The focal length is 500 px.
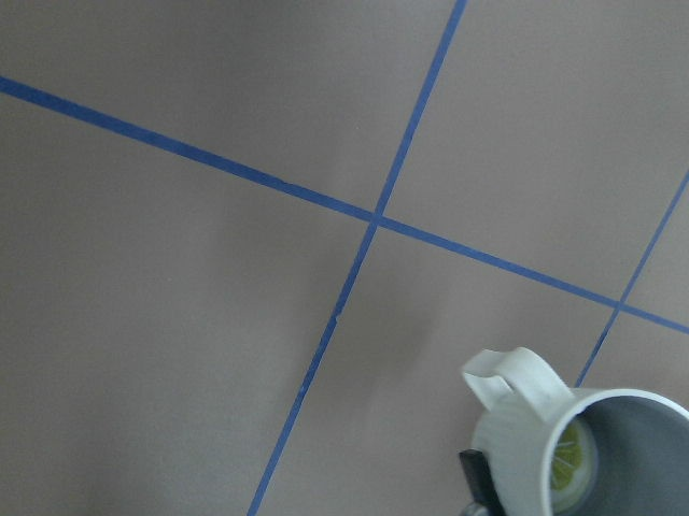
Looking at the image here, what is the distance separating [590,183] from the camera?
0.561 metres

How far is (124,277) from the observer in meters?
0.398

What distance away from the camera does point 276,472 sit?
1.716ft

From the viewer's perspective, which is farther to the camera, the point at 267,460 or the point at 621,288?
the point at 621,288

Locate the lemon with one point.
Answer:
(571, 461)

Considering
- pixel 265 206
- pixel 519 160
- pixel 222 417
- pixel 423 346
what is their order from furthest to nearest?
pixel 423 346, pixel 519 160, pixel 222 417, pixel 265 206

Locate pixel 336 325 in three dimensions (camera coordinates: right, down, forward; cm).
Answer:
(-0.9, 6.3, 49.2)

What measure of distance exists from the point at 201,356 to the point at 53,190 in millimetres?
181

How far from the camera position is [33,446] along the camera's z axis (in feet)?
1.359

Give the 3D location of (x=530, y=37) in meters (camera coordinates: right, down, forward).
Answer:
(0.173, -0.210, 0.469)

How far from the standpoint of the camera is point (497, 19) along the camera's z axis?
0.449 m

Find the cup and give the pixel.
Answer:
(516, 431)

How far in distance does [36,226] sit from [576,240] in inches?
21.29

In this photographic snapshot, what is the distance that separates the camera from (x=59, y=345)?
396mm

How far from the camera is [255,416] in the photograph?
1.608 ft

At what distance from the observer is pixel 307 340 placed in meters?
0.484

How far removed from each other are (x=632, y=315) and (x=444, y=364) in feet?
0.977

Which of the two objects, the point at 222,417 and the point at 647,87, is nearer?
the point at 222,417

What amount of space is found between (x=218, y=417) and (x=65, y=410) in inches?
5.09
